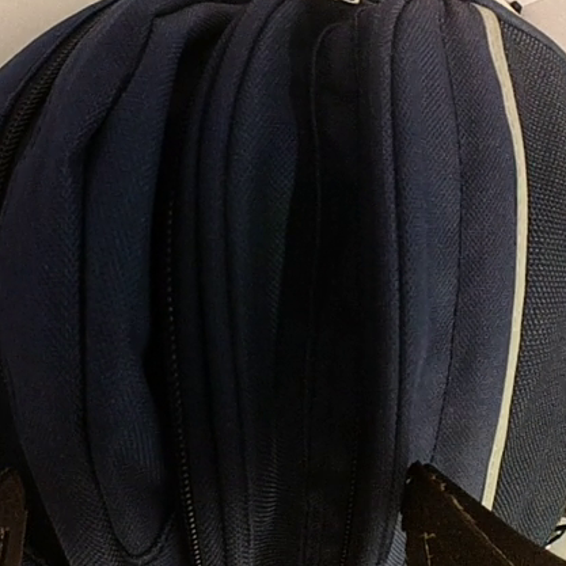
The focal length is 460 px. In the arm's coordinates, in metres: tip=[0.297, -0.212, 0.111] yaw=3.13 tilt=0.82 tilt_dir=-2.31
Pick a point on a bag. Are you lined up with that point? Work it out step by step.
Bag: pixel (262, 243)
Where the gripper would land if lowered vertically: (220, 492)
Offset right in the image: about -0.001 m
Offset up in the image: about 0.054 m
Image right, in the arm's axes = (cos(yaw), sin(yaw)) = (cos(3.13), sin(3.13)) = (-1.000, 0.012)
Image up, in the arm's axes = (-sin(yaw), cos(yaw)) = (-0.012, -1.000)
Move = offset right * image right + offset up * image up = -0.001 * (-1.000, 0.012) + 0.054 * (-0.012, -1.000) = (0.000, -0.054) m
Target = tip + move = (0.297, -0.212) + (0.000, -0.054) = (0.297, -0.266) m
Length of the move = sqrt(0.000^2 + (-0.054)^2) = 0.054 m
Lined up (within 0.02 m)? 0.054 >= 0.02, so no
